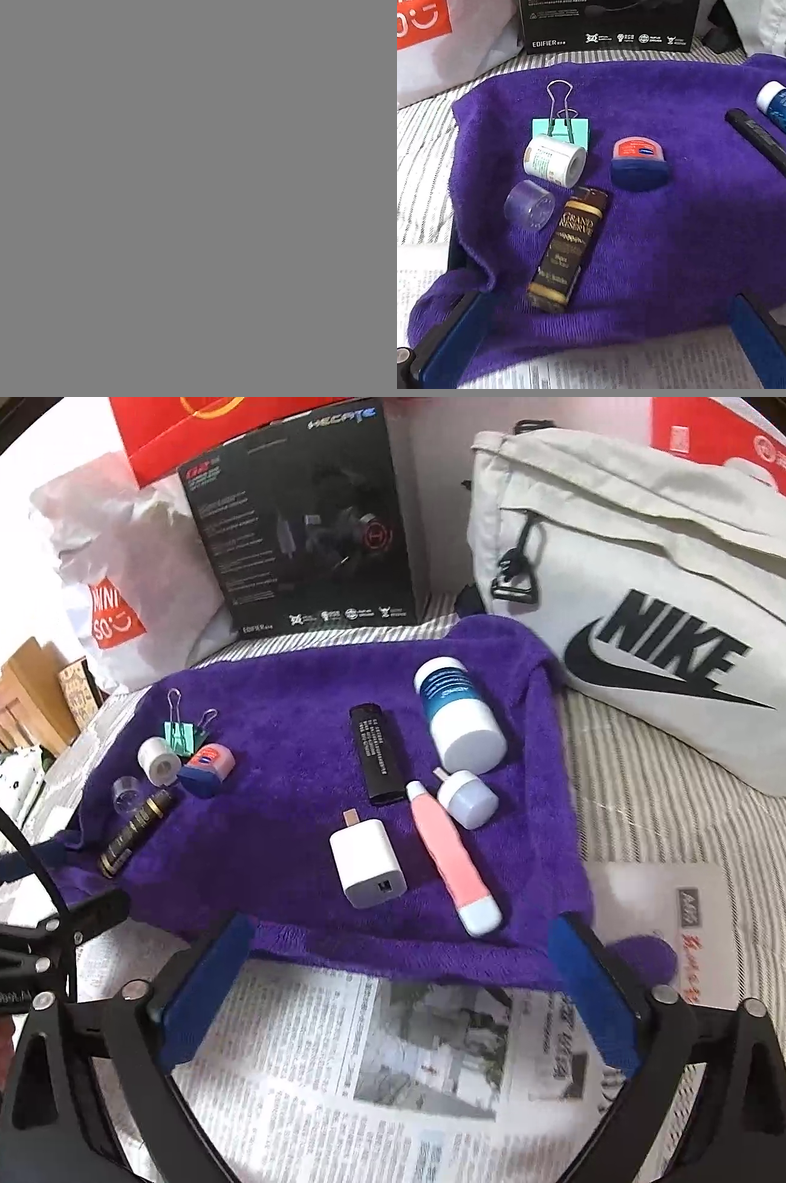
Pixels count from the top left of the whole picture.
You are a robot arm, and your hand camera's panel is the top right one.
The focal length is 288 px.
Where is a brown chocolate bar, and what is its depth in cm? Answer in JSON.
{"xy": [566, 250], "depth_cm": 15.5}
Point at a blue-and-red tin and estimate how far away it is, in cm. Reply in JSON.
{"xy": [639, 163], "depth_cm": 17.9}
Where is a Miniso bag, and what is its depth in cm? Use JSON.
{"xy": [405, 8], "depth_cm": 15.3}
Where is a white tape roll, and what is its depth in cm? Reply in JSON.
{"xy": [554, 160], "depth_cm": 16.9}
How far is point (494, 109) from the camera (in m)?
0.20
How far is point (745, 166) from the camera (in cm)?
20.7
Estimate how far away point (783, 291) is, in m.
0.15
